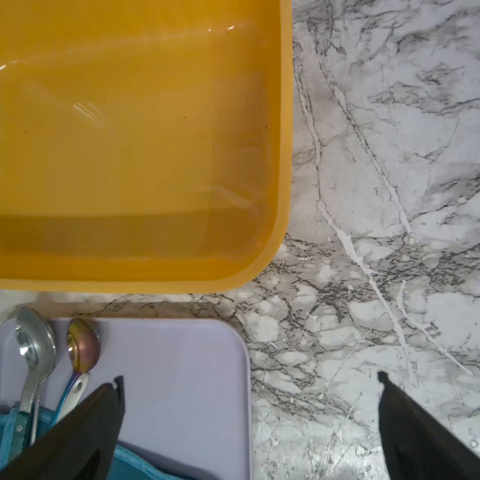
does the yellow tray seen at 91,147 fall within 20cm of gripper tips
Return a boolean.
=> False
